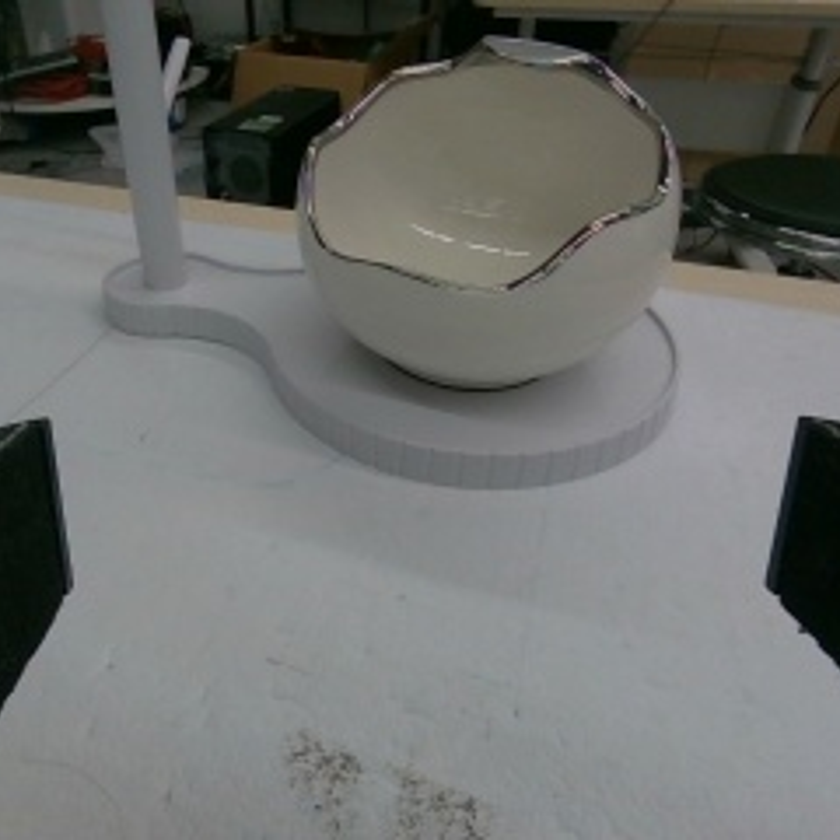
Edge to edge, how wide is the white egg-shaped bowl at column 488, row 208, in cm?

roughly 12.7 centimeters

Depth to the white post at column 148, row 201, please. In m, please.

roughly 0.328 meters

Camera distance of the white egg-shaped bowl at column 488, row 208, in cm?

roughly 31.5 centimeters

